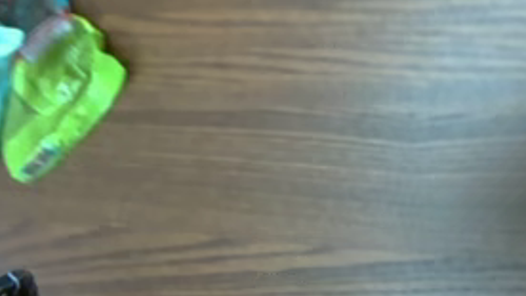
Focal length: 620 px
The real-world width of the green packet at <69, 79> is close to 7.5 centimetres.
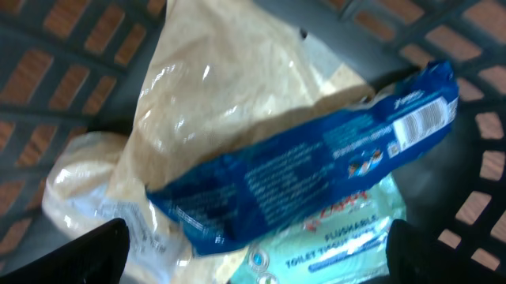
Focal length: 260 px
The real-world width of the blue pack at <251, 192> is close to 4.7 centimetres.
